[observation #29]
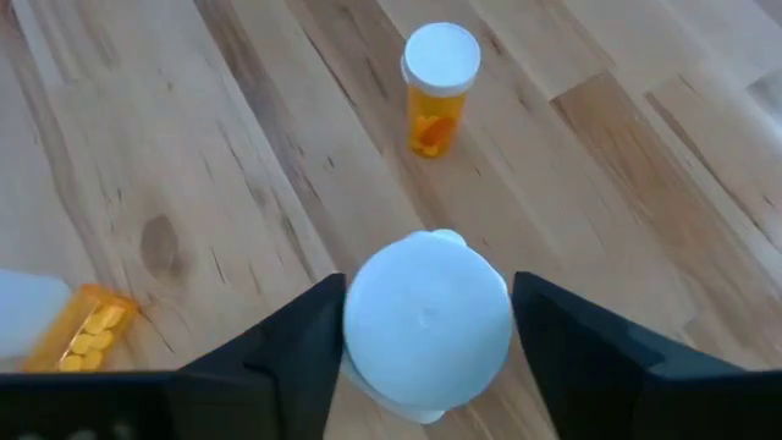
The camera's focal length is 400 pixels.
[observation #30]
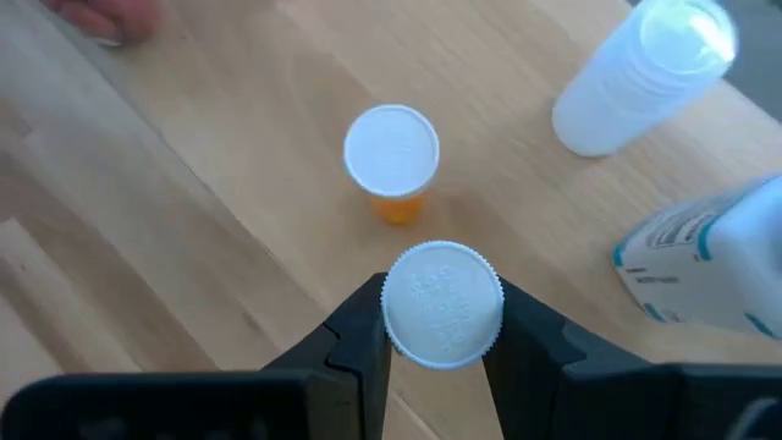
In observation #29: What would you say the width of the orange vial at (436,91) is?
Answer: ~0.023 meters.
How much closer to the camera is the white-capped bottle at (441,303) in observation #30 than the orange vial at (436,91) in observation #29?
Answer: 0.056 meters.
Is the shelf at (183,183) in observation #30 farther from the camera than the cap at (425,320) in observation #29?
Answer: Yes.
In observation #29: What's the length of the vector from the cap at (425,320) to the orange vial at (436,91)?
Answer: ~0.083 meters.
